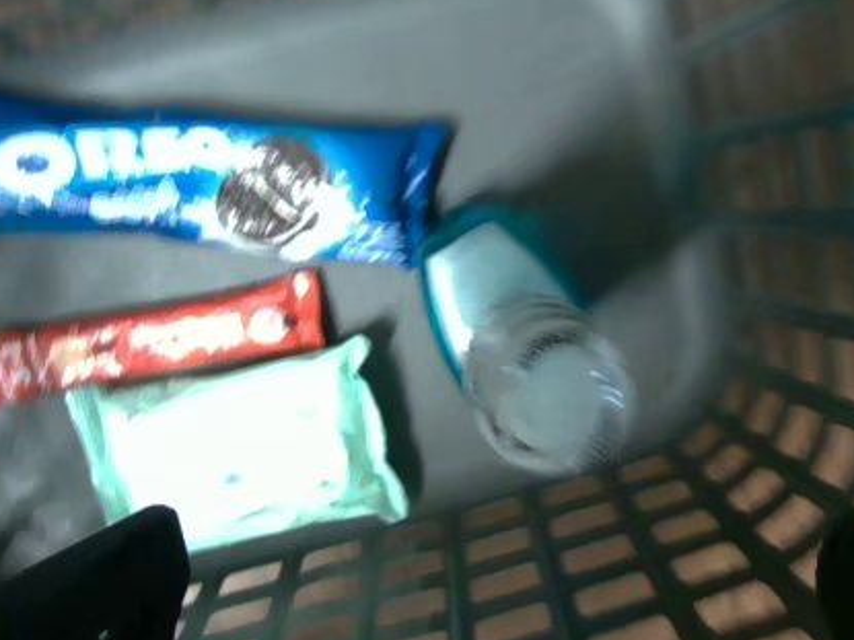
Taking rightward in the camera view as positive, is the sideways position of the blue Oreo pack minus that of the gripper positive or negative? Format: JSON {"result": "negative"}
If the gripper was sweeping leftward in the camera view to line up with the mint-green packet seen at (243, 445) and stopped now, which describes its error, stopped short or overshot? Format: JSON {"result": "stopped short"}
